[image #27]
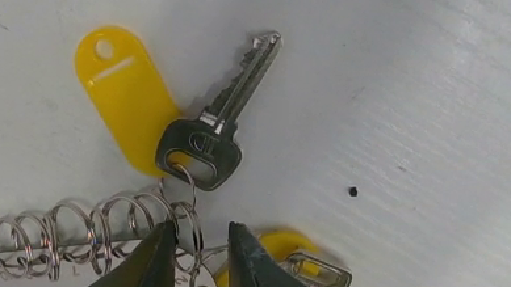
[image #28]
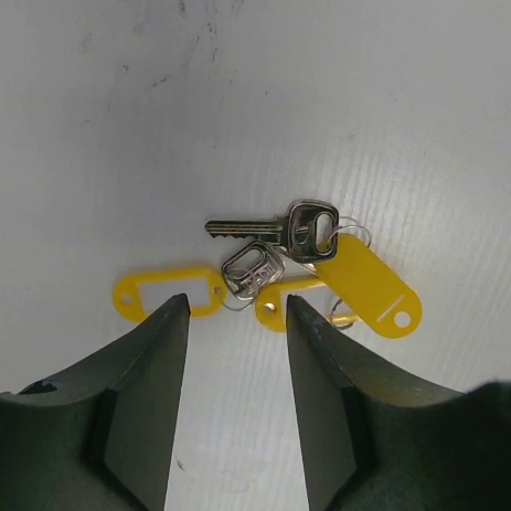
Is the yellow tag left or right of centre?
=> Right
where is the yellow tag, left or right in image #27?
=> Left
